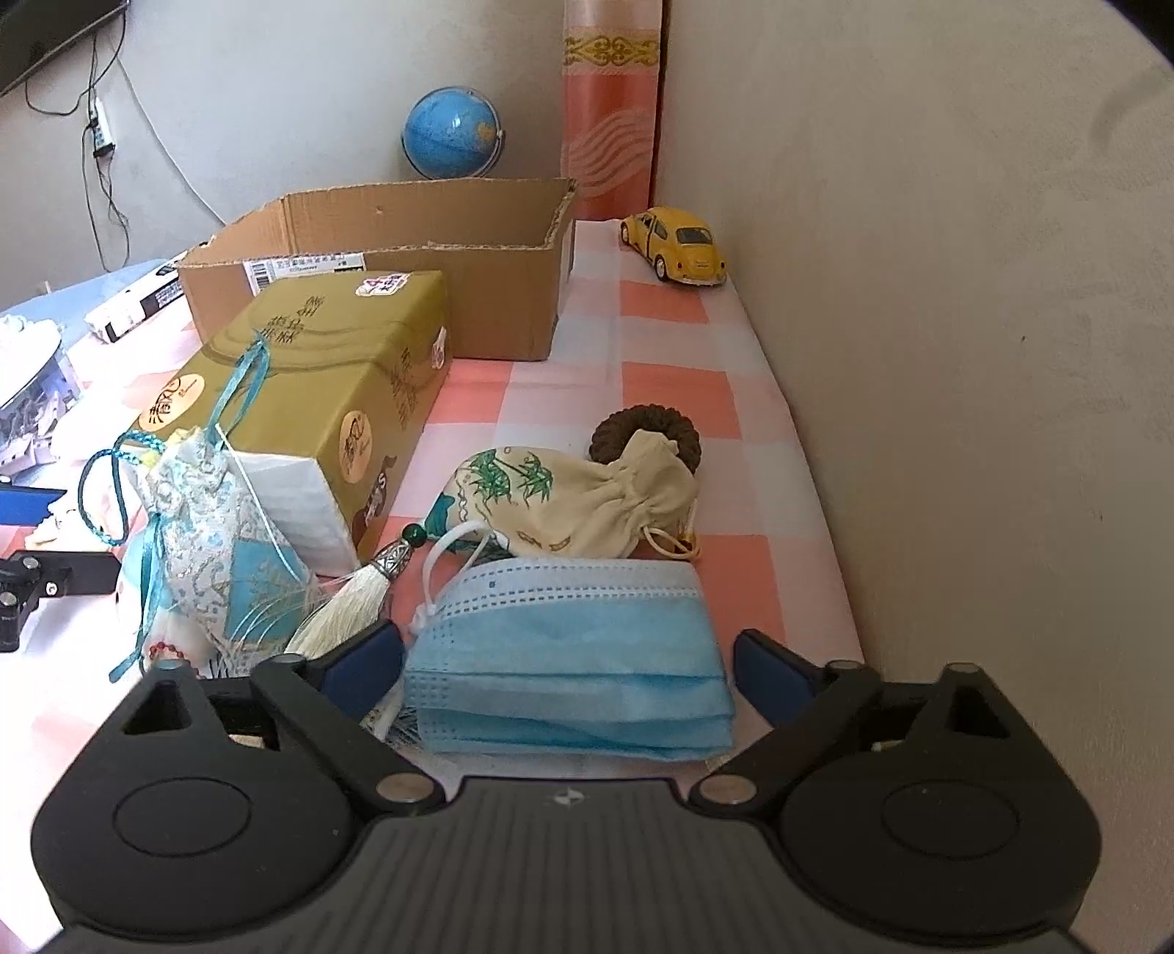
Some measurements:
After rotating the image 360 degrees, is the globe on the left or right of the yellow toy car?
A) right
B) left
B) left
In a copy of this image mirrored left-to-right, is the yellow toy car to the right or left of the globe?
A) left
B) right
A) left
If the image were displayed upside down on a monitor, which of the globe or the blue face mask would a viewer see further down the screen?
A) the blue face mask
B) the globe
B) the globe
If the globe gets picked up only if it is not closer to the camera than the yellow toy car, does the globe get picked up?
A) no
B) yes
B) yes
